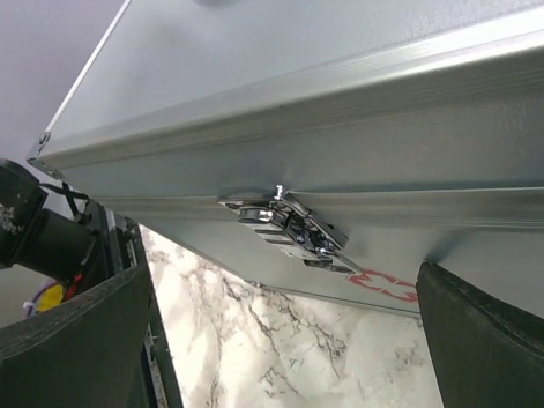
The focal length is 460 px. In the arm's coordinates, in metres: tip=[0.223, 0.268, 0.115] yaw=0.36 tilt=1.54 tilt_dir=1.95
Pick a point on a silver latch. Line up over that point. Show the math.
Silver latch: pixel (278, 219)
Where the gripper would land: (416, 366)
Error right in the image ≈ 0.015 m, after correcting for the viewing angle (in raw pixels, the point is left of the landing spot)
Error up in the image ≈ 0.004 m
Image right, in the arm's axes = (cos(yaw), sin(yaw)) = (cos(0.36), sin(0.36)) = (0.936, 0.352)
Image up, in the arm's axes = (-sin(yaw), cos(yaw)) = (-0.352, 0.936)
Move = error right * image right + error up * image up = 0.015 * (0.936, 0.352) + 0.004 * (-0.352, 0.936) = (0.013, 0.009) m
Goal = tip + move = (0.223, 0.268) + (0.013, 0.009) = (0.236, 0.277) m
Length of the move = sqrt(0.013^2 + 0.009^2) = 0.016 m
Lined up already (within 0.02 m)? 0.016 < 0.02, so yes
